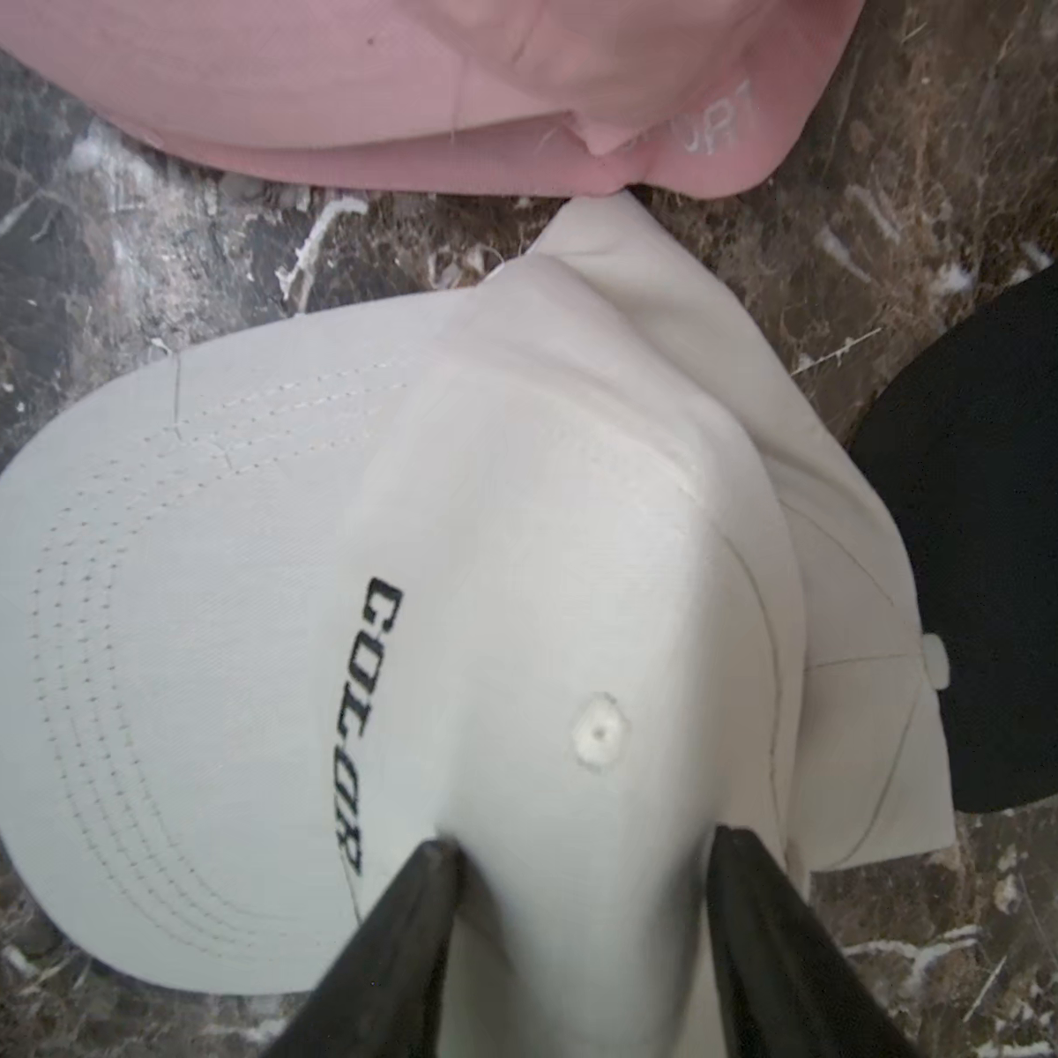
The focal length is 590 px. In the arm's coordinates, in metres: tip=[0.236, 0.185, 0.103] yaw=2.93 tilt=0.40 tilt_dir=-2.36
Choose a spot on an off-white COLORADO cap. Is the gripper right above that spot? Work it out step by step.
Off-white COLORADO cap: at (182, 642)
Where the gripper would land: (591, 863)
Gap right in the picture ≈ -0.089 m
Gap up in the picture ≈ 0.015 m
Picture right, in the arm's axes = (cos(yaw), sin(yaw)) = (cos(2.93), sin(2.93)) = (-0.978, 0.210)
Picture up, in the arm's axes = (-sin(yaw), cos(yaw)) = (-0.210, -0.978)
Move = gap right · picture right + gap up · picture up = -0.089 · (-0.978, 0.210) + 0.015 · (-0.210, -0.978) = (0.084, -0.033) m
Target = tip + move = (0.236, 0.185) + (0.084, -0.033) = (0.320, 0.152) m
Length of the move = √(0.084² + (-0.033)²) = 0.090 m
Lined up (within 0.02 m)? 0.090 ≥ 0.02, so no
